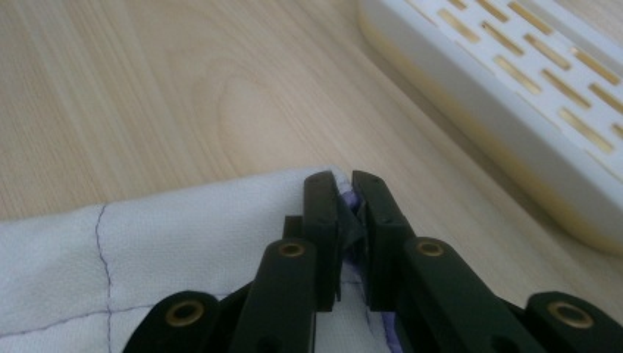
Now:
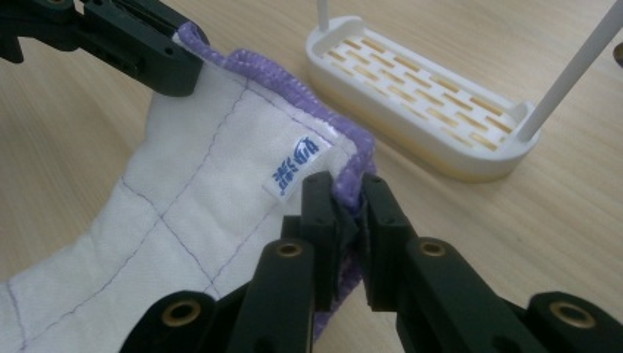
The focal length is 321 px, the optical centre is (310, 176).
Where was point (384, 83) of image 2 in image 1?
[482, 45]
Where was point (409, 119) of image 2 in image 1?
[534, 130]
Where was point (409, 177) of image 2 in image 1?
[503, 222]
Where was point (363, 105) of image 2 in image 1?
[445, 84]
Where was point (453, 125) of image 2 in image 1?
[601, 144]
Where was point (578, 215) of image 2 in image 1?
out of view
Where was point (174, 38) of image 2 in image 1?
out of view
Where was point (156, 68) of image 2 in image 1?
moved
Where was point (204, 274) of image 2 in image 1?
out of view
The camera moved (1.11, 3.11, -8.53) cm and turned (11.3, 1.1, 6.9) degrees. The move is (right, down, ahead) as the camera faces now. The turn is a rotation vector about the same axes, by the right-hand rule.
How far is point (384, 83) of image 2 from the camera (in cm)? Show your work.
In image 1: (482, 45)
Lens distortion: small
With the camera's turn undone = (482, 45) rotated by (-11.3, -1.1, -6.9) degrees = (452, 97)
Parallax in x = 452 − 384 = 68 px
Pixels from centre = 452 − 310 = 142 px
Depth = (focal length × move right − pixels from centre × move ahead) ÷ parallax = (321 × 1.11 − 142 × (-8.53)) ÷ 68 = (356.31 − (-1211.26)) ÷ 68 = 1567.57 ÷ 68 = 23.1 cm
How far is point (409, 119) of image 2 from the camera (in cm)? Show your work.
In image 1: (534, 130)
Lens distortion: small
With the camera's turn undone = (534, 130) rotated by (-11.3, -1.1, -6.9) degrees = (518, 168)
Parallax in x = 518 − 409 = 109 px
Pixels from centre = 518 − 310 = 208 px
Depth = (focal length × move right − pixels from centre × move ahead) ÷ parallax = (321 × 1.11 − 208 × (-8.53)) ÷ 109 = (356.31 − (-1774.24)) ÷ 109 = 2130.55 ÷ 109 = 19.5 cm
